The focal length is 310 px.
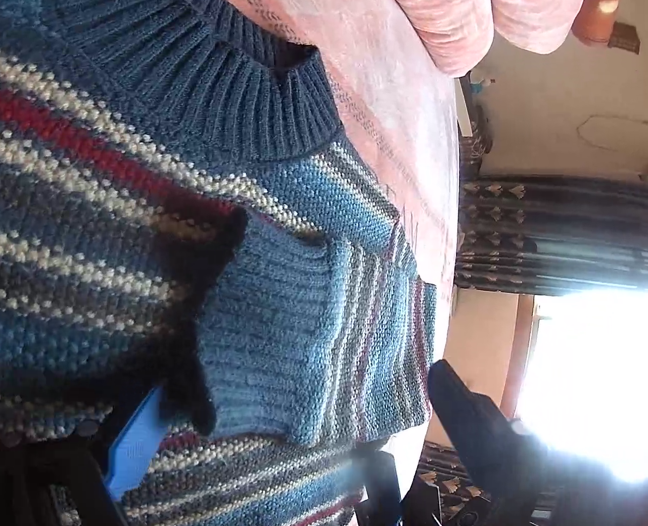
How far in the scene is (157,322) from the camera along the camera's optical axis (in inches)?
3.81

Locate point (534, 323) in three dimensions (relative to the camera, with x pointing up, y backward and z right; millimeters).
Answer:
(-465, -2096, 1737)

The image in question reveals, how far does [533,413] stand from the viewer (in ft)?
6.020

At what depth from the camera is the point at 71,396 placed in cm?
6.6

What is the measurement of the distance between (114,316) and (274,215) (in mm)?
88

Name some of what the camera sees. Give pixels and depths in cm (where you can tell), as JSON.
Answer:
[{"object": "striped knit sweater", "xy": [51, 212]}, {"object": "bright window", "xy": [608, 383]}, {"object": "pink bedspread", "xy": [384, 81], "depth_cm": 27.0}, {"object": "ribbed blue cuff", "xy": [264, 332]}]

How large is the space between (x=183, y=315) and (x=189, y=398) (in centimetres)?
3.2

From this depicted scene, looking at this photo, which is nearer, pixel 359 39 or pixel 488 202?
pixel 359 39

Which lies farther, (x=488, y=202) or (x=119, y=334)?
(x=488, y=202)

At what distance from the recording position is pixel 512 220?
2.195 metres

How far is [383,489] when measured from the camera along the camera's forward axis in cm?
19.9

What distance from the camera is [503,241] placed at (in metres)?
2.201

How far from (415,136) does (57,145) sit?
374 mm

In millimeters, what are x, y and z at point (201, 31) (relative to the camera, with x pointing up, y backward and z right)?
(99, -96, -49)

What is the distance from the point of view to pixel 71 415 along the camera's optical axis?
0.064m

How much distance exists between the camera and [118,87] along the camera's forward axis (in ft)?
0.235

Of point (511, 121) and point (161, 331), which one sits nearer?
point (161, 331)

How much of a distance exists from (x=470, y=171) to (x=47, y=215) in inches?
107.54
